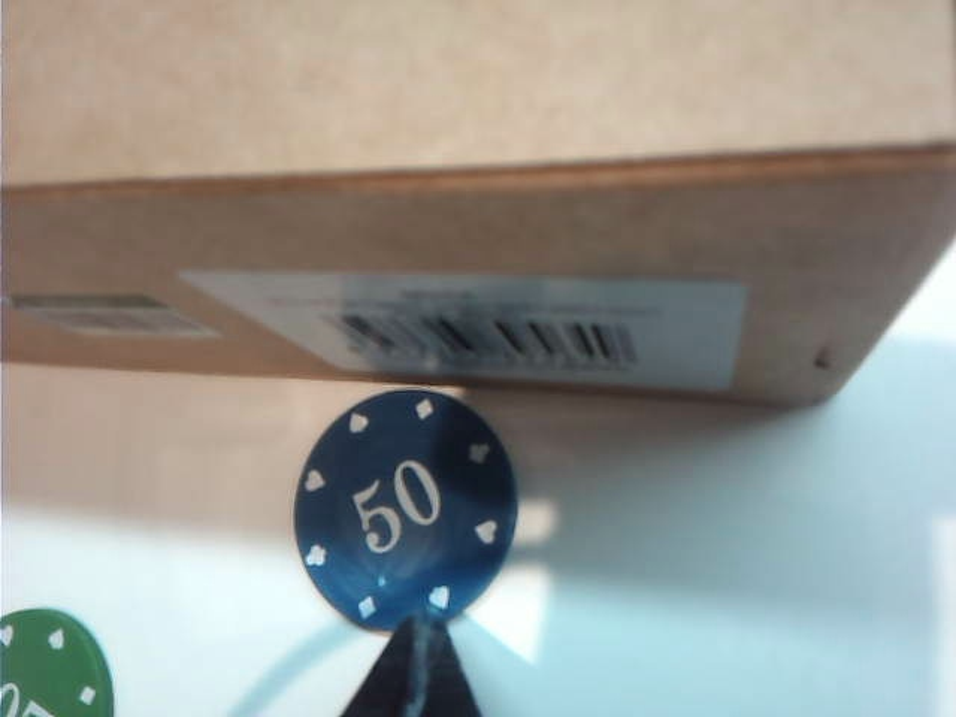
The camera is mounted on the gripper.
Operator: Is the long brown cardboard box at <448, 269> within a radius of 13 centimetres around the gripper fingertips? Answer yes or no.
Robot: yes
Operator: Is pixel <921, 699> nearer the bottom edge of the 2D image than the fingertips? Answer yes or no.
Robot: yes
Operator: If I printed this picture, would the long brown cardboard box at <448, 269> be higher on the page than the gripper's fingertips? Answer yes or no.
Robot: yes
